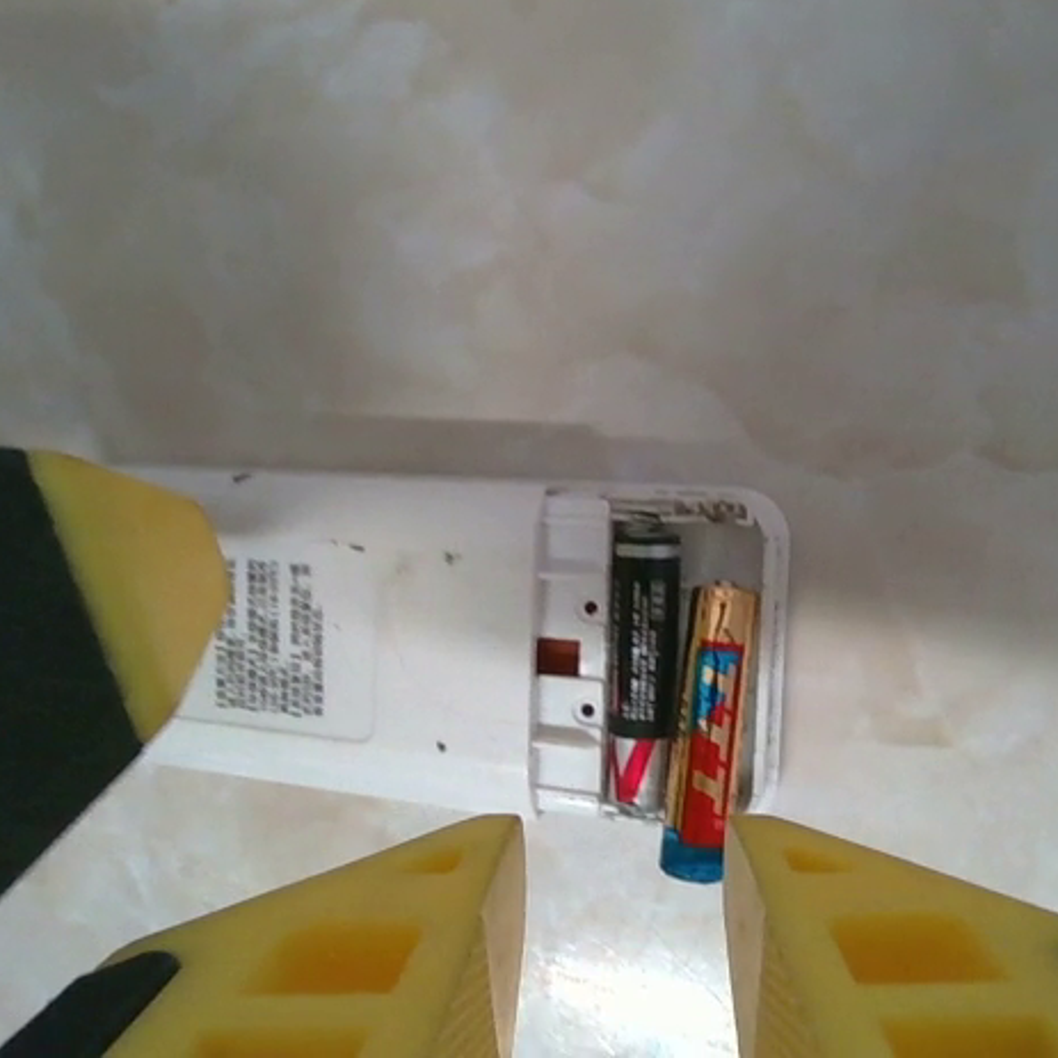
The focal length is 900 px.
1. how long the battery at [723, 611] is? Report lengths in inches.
1.8
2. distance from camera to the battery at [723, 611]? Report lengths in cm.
13.4
